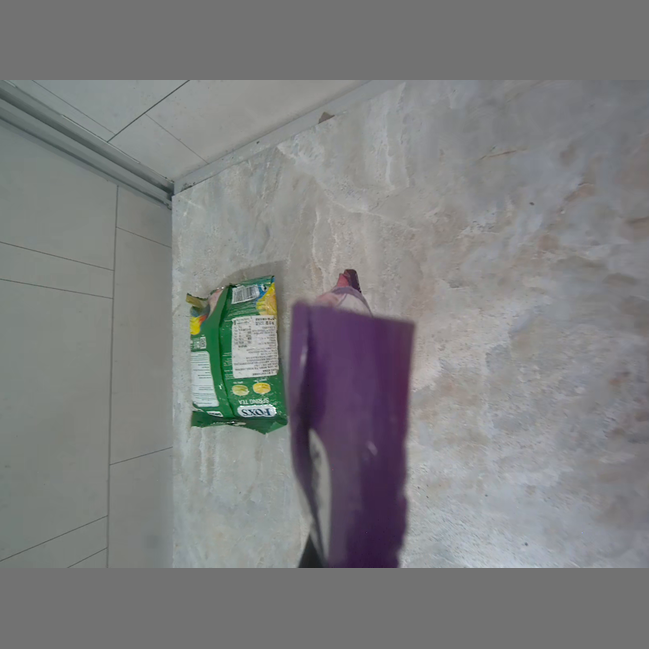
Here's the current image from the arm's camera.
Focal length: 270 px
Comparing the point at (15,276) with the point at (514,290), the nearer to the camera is the point at (514,290).
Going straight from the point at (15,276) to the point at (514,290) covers 48 cm.
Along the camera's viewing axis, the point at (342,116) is 30 cm out.
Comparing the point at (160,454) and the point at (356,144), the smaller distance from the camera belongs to the point at (356,144).
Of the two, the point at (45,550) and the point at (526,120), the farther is the point at (45,550).
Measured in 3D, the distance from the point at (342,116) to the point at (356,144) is 4 cm.
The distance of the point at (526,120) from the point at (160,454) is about 55 cm.
